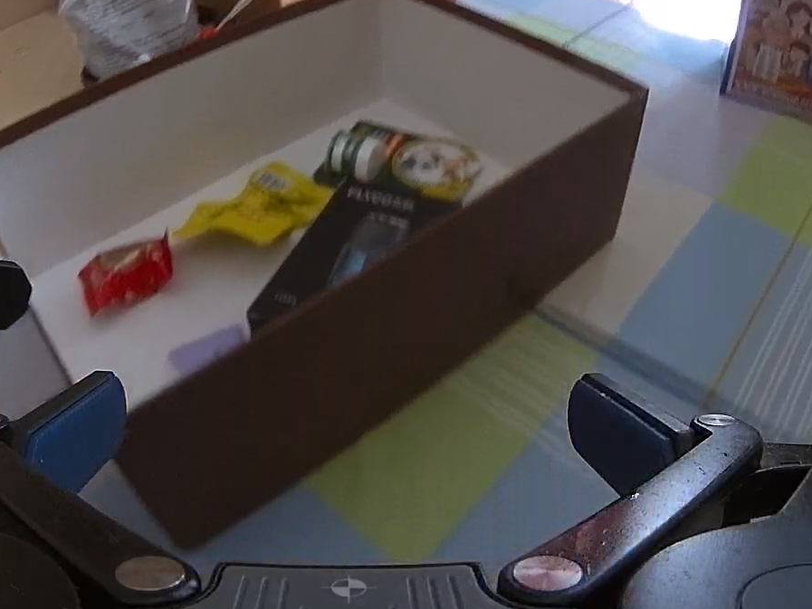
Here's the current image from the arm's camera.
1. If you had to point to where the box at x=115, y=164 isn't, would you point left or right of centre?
right
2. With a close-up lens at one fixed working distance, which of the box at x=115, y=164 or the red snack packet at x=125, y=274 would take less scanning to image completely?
the red snack packet
